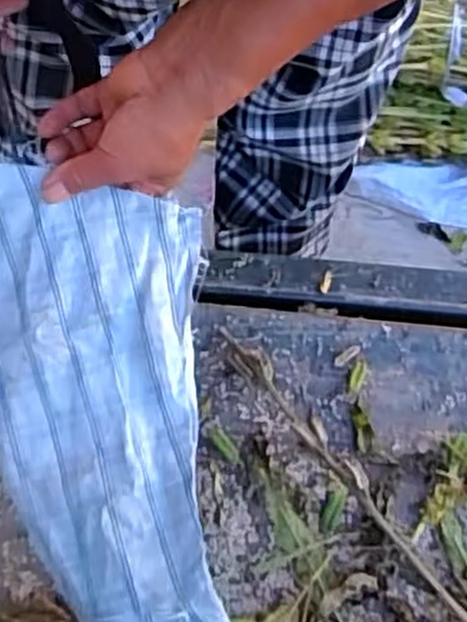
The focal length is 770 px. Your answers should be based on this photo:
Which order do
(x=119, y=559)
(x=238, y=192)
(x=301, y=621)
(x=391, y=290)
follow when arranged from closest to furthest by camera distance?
1. (x=119, y=559)
2. (x=301, y=621)
3. (x=391, y=290)
4. (x=238, y=192)

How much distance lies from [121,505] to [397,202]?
85.0cm

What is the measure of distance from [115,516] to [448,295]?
1.011 ft

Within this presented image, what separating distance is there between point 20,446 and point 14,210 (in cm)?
13.9

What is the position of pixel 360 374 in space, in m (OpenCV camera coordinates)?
(0.090, 0.044, 0.557)

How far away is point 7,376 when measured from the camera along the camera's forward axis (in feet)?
1.527

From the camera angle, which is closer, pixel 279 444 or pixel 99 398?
pixel 99 398

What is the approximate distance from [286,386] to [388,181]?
70.9 centimetres

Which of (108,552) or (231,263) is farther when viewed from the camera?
(231,263)

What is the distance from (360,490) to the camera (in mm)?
495

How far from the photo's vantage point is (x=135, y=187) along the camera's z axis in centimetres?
46.1

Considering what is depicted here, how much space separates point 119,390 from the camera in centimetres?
46.7

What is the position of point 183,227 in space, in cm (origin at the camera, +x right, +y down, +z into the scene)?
(-3.1, -5.3, 48.5)

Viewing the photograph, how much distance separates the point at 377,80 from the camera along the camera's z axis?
65.6 centimetres

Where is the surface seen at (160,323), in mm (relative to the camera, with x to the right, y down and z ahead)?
(-44, 7, 471)

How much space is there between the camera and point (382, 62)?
2.054 ft

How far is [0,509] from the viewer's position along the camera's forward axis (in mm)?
526

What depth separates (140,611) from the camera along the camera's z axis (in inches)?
17.12

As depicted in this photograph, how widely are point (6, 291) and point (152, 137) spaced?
5.30 inches

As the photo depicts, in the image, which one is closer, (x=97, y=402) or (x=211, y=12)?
(x=211, y=12)

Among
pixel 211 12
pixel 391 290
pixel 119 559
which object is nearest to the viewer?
pixel 211 12

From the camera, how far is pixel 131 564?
1.453 ft

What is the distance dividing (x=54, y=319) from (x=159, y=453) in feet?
0.332
